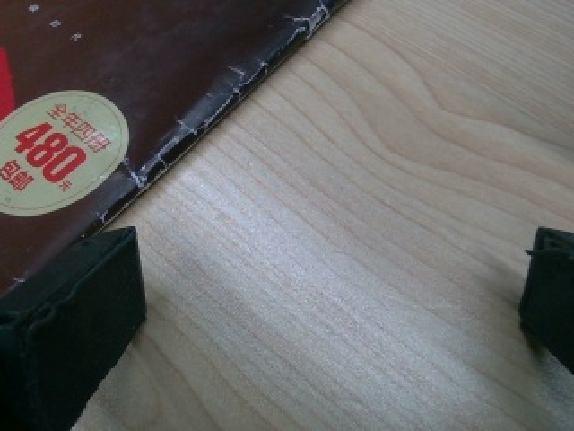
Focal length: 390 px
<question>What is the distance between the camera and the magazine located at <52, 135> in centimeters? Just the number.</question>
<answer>11.8</answer>
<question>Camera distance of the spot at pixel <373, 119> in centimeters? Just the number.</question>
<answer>12.2</answer>
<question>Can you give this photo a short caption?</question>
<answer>A worn, dark-covered publication lies on a pale wooden surface near the gripper's jaws.</answer>
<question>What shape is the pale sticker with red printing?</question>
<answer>Round, slightly oval</answer>
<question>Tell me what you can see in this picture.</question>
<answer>Between and beyond my two dark gripper fingers is a light wood-grain surface, with a scuffed dark brown cover at the upper left bearing a cream sticker that reads 480 in red.</answer>
